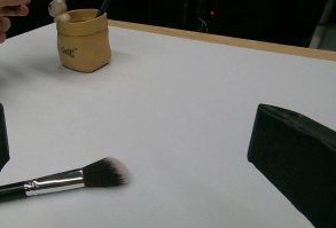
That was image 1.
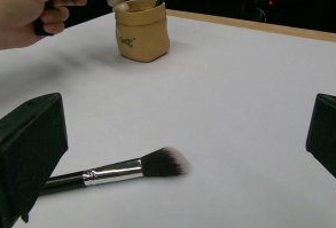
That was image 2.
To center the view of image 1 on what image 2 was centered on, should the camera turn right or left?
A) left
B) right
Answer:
A
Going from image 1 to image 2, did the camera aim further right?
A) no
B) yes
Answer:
A
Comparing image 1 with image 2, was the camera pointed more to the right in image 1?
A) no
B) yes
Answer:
B
